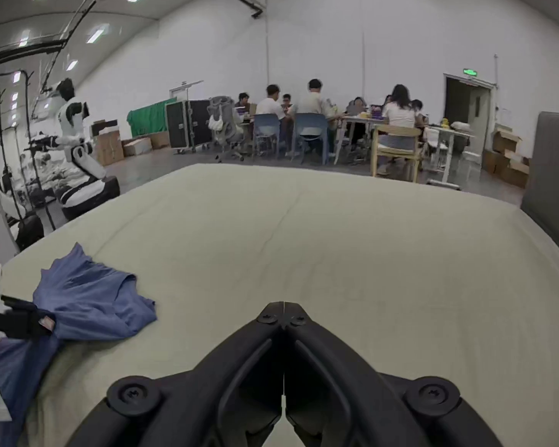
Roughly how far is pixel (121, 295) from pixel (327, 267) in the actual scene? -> ~0.42 m
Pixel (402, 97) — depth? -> ~1.96 m
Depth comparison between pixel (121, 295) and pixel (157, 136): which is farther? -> Pixel (157, 136)
